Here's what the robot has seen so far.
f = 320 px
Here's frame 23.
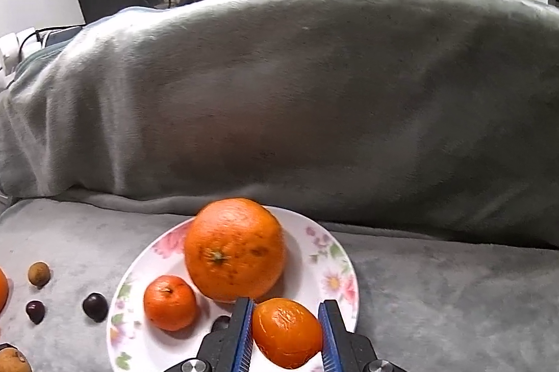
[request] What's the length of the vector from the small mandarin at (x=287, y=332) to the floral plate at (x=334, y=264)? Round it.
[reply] 11 centimetres
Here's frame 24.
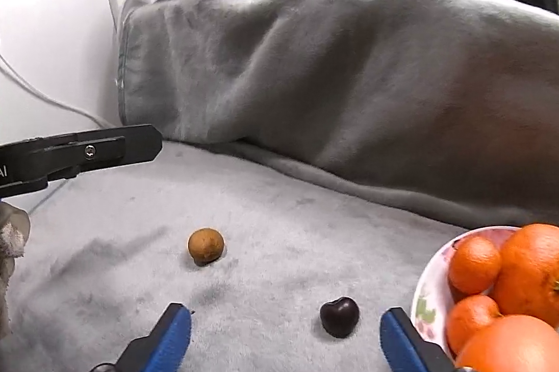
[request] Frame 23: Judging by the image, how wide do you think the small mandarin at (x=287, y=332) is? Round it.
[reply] 2 centimetres
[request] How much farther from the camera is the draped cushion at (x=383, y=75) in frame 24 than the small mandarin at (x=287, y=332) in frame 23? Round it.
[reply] 11 centimetres
